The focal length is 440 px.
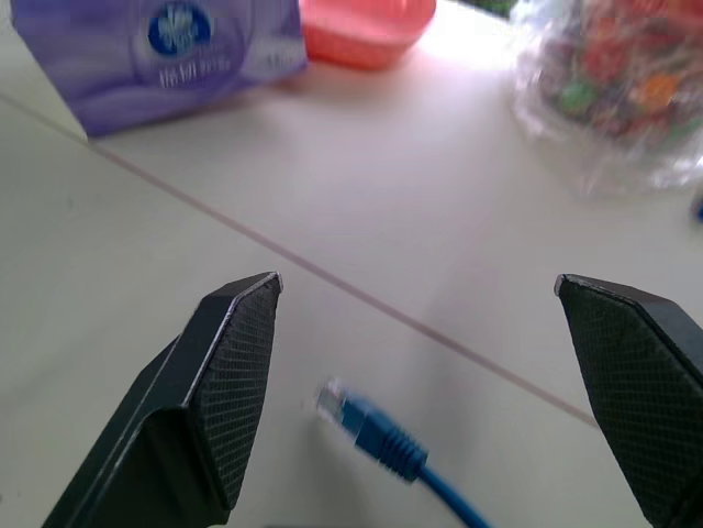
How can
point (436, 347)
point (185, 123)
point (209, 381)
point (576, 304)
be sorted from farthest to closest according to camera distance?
1. point (185, 123)
2. point (436, 347)
3. point (576, 304)
4. point (209, 381)

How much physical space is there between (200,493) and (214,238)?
0.420ft

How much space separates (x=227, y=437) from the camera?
6.6 centimetres

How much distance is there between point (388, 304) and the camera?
171mm

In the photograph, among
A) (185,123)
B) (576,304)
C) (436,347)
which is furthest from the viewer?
(185,123)

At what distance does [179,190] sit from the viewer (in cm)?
18.9

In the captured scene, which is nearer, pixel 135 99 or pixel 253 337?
pixel 253 337

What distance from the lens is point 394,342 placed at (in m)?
0.159

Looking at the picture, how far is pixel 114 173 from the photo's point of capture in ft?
0.630

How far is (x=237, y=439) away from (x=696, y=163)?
1.092ft

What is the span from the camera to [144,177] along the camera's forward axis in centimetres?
19.5

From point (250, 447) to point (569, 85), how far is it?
29.3 cm

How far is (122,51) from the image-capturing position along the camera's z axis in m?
0.191

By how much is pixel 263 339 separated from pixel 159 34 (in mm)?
178

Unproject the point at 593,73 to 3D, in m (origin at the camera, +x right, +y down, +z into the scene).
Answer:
(0.154, -0.118, 0.266)

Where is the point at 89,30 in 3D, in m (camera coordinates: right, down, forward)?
(-0.105, -0.096, 0.176)

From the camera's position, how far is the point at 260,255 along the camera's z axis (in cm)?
17.7

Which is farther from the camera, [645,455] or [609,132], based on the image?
[609,132]

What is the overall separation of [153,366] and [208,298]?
18 millimetres

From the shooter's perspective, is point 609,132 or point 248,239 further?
point 609,132

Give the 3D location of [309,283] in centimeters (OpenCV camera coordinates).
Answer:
(-1.4, 0.8, 17.0)

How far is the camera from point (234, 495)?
6.8 centimetres

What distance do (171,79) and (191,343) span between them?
191 mm
